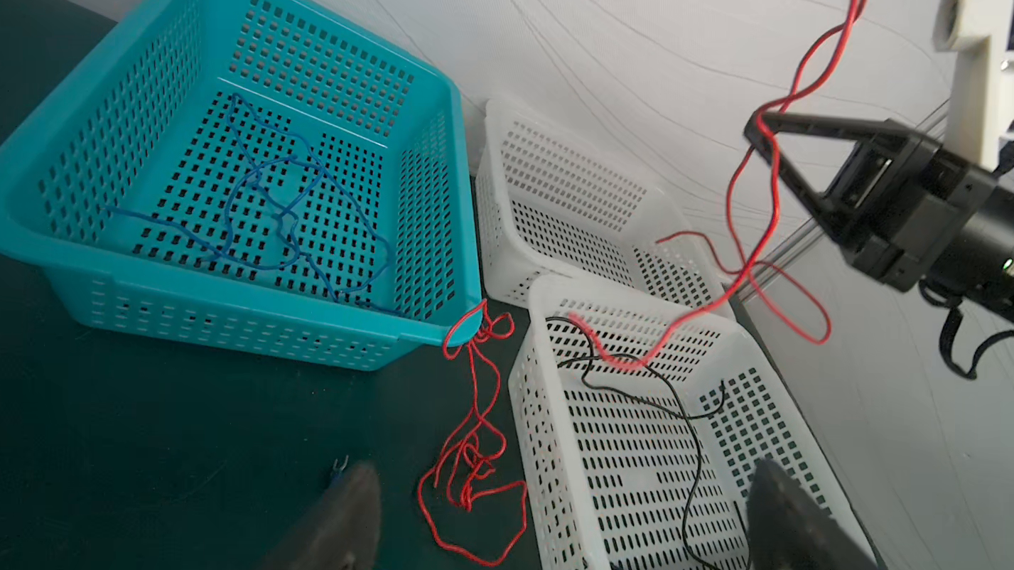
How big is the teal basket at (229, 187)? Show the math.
Actual span: about 26.6 cm
Edge pixels: (89, 54), (435, 344)
Span in the image = sqrt((435 - 89)^2 + (344 - 54)^2) = 451 px
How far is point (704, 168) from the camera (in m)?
0.760
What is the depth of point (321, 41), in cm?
49.9
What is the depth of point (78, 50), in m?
0.420
